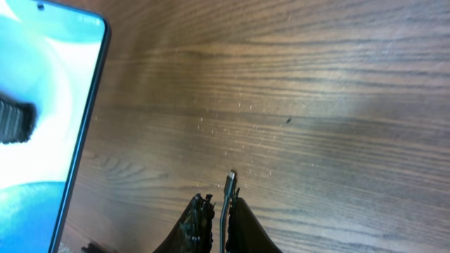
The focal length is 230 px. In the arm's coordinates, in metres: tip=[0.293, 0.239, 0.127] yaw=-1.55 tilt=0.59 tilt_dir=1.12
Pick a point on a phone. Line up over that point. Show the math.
Phone: pixel (55, 36)
Where the gripper would land: (299, 141)
Offset right in the picture ≈ -0.100 m
Offset up in the picture ≈ 0.077 m
Picture right, in the arm's axes = (cos(yaw), sin(yaw)) = (cos(-1.55), sin(-1.55)) = (0.021, -1.000)
Picture up, in the arm's axes = (-sin(yaw), cos(yaw)) = (1.000, 0.021)
Move = offset right * picture right + offset up * picture up = -0.100 * (0.021, -1.000) + 0.077 * (1.000, 0.021) = (0.075, 0.102) m
Goal = tip + move = (0.293, 0.239) + (0.075, 0.102) = (0.368, 0.341) m
Distance to move = sqrt(0.075^2 + 0.102^2) = 0.127 m
Lined up before the move (within 0.02 m)? 0.127 >= 0.02, so no
